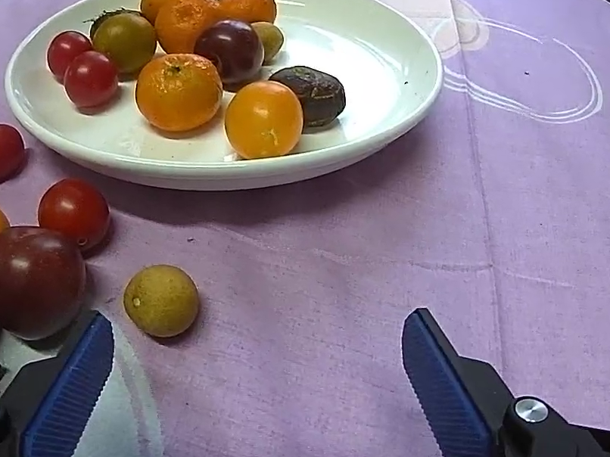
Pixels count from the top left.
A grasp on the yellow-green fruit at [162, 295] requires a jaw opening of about 2.5 centimeters.
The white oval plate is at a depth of 31.3 centimeters.
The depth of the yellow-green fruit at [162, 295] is 14.7 centimeters.
